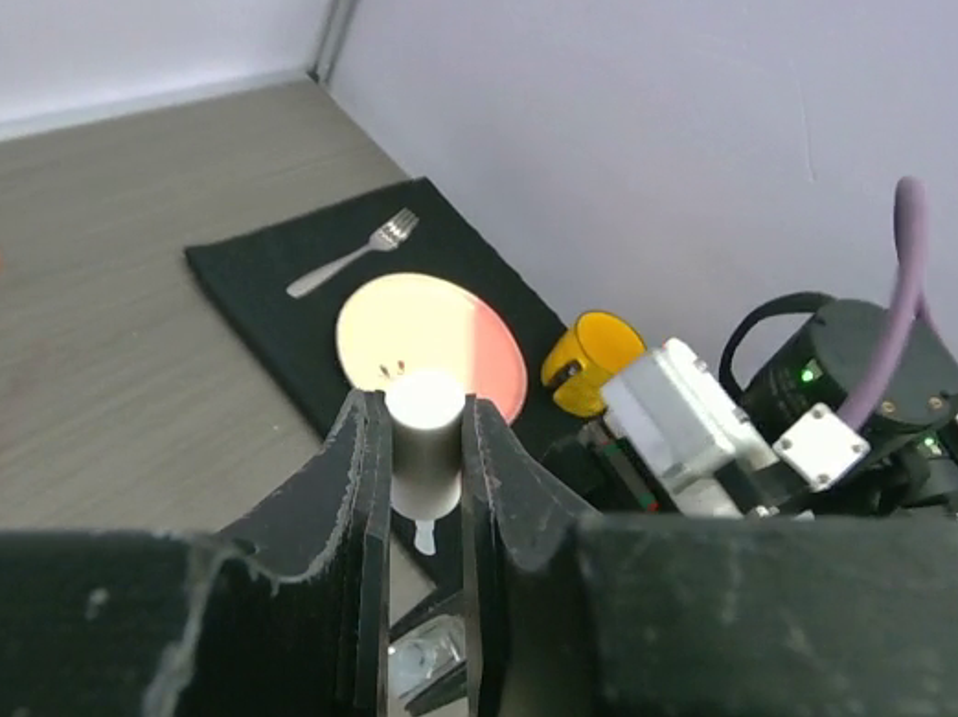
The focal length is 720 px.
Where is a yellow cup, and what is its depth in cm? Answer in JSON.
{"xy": [596, 357], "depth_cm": 73.9}
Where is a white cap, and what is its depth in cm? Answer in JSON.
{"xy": [423, 403], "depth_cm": 13.8}
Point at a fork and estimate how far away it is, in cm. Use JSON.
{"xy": [385, 239], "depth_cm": 83.0}
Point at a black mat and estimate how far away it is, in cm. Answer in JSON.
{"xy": [265, 295], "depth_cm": 71.6}
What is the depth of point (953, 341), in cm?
65.3
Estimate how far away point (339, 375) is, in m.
0.69
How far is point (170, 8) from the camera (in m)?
0.79
